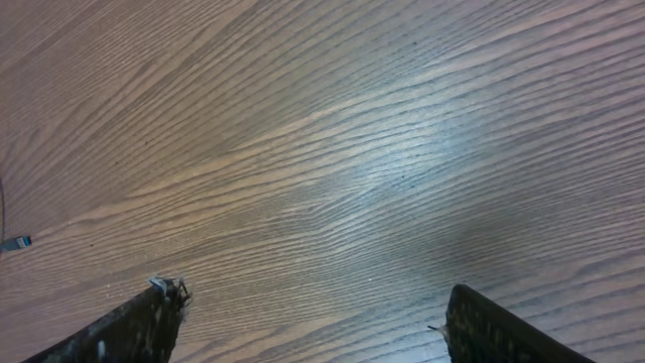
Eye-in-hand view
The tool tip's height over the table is 167 mm.
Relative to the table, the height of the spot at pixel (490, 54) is 0 mm.
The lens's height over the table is 256 mm.
